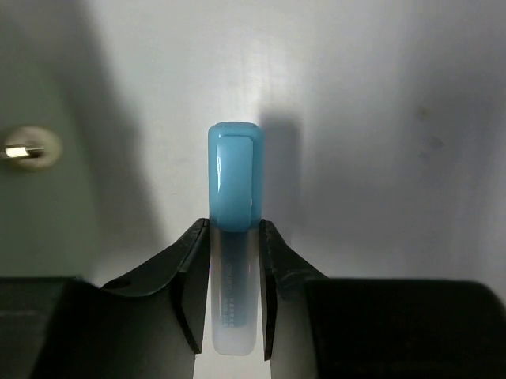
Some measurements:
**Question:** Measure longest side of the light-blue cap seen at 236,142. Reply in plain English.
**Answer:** I'd put the light-blue cap seen at 236,142 at 4.7 cm.

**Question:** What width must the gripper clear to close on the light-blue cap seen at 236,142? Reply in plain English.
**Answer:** Maybe 2.3 cm.

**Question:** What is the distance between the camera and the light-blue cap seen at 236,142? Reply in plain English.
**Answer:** Estimated at 12.5 cm.

